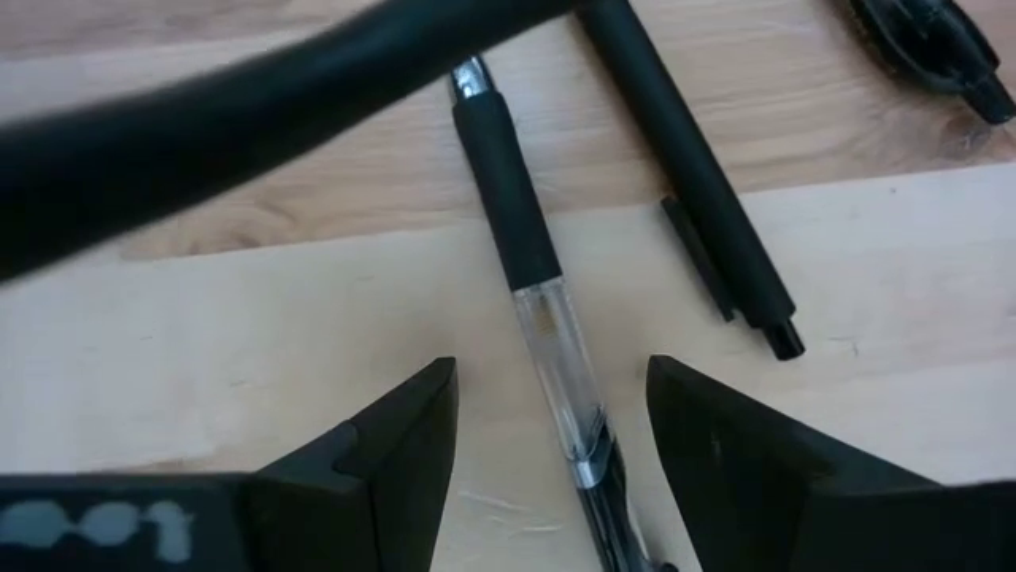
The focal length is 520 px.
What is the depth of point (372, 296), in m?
0.11
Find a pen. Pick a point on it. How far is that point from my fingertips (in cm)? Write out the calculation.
Where the fingertips would meet: pixel (558, 381), depth ~ 11.0 cm
Pen: pixel (484, 127), depth ~ 10.6 cm
Forward = object depth - fingertip depth = 10.6 - 11.0 = -0.4 cm
Right of the fingertips ~ -1.6 cm
Down from the fingertips ~ -5.3 cm
Total distance = sqrt(forward**2 + right**2 + down**2) = sqrt((-0.4)**2 + (-1.6)**2 + (-5.3)**2) = 5.6 cm
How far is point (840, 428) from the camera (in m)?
0.12
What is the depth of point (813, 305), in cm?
11.8
